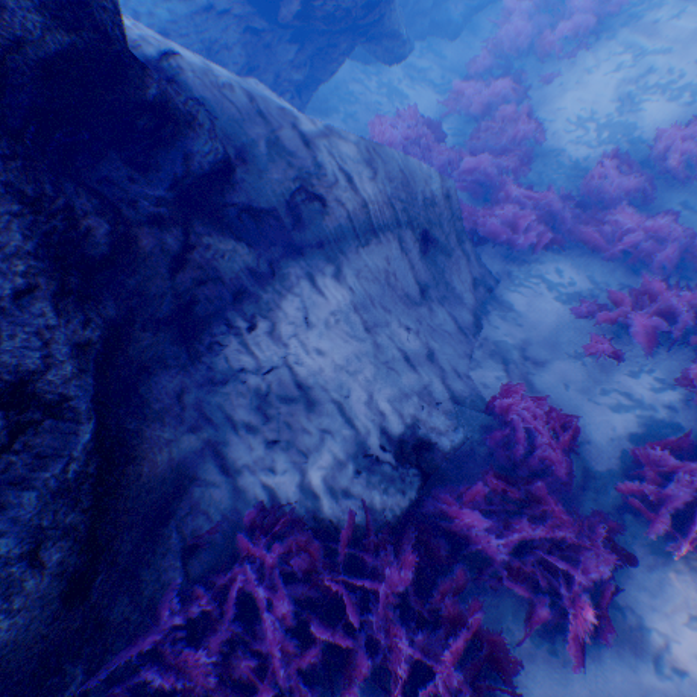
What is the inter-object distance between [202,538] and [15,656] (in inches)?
55.8

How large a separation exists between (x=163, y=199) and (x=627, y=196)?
768 cm

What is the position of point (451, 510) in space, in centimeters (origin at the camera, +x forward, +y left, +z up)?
(420, -93, -145)

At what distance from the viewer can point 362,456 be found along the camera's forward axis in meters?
4.45

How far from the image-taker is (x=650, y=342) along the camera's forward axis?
5.94 metres

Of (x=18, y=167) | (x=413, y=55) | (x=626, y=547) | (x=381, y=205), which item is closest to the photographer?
(x=18, y=167)

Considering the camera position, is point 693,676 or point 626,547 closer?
point 693,676

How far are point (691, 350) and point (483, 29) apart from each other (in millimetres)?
10661

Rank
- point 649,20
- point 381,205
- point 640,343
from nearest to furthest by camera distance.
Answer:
point 381,205, point 640,343, point 649,20

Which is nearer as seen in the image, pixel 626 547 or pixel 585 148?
pixel 626 547

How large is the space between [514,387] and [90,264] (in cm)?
397

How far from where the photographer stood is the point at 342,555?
3.91m

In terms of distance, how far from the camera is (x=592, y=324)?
259 inches

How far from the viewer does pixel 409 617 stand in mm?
3837

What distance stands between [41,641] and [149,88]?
3.73 metres

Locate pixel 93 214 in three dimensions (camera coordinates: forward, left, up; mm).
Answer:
(3625, 1758, 927)

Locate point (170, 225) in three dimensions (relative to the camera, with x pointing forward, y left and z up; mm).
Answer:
(4253, 1454, 1017)

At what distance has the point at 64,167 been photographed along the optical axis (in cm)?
365

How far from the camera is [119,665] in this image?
3.25 metres

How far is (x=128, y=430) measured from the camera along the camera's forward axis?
365 cm

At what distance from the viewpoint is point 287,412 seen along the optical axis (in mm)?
4621

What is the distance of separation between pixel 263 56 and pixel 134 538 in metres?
9.15

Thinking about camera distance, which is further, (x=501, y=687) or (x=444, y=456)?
(x=444, y=456)
